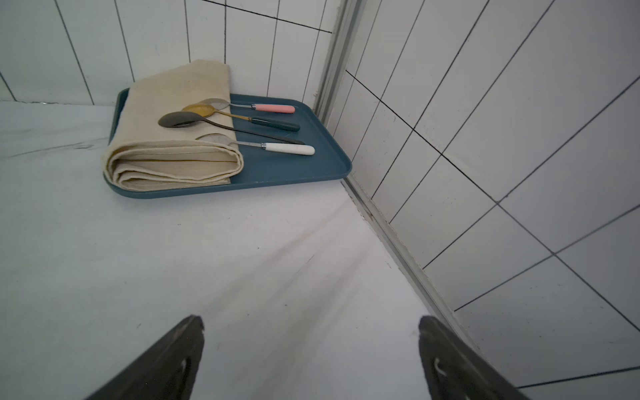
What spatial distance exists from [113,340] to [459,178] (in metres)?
0.376

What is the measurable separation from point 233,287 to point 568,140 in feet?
1.100

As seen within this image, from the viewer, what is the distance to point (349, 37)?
0.412 m

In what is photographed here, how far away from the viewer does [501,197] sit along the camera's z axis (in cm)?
25.7

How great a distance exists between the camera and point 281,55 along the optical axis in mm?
396

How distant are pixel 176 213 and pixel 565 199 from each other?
15.18 inches

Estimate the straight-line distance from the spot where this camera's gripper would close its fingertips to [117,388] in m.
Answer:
0.064

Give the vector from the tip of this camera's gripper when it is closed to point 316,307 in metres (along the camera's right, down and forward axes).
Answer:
(0.001, 0.044, 0.117)

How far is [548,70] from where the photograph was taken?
0.215 metres

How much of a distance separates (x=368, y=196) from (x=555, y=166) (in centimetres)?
24.8

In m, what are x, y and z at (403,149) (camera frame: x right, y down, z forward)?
(0.144, -0.077, 0.362)

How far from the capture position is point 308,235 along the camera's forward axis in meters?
0.267

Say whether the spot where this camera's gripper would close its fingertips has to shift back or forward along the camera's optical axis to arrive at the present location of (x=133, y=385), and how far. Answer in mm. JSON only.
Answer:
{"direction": "back", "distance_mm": 41}

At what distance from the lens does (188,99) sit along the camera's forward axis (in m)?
0.343

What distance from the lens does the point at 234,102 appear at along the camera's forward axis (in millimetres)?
393

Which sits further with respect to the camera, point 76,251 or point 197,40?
point 197,40

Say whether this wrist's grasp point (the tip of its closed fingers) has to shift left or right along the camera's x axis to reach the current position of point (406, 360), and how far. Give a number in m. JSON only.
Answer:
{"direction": "right", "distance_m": 0.084}

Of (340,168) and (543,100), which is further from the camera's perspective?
(340,168)

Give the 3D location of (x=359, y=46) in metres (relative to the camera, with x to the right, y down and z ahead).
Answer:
(0.084, -0.263, 0.411)

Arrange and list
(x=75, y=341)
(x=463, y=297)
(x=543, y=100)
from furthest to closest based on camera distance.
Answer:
(x=463, y=297) > (x=543, y=100) > (x=75, y=341)

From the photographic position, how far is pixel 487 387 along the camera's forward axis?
0.054 m

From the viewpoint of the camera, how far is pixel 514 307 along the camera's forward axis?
25.0cm

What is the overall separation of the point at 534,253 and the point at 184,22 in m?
0.512

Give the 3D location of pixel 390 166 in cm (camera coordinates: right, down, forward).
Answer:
(13.1, -5.4, 38.4)

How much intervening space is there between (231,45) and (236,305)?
36.0cm

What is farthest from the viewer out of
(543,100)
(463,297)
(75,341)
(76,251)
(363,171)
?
(363,171)

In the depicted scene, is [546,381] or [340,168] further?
[340,168]
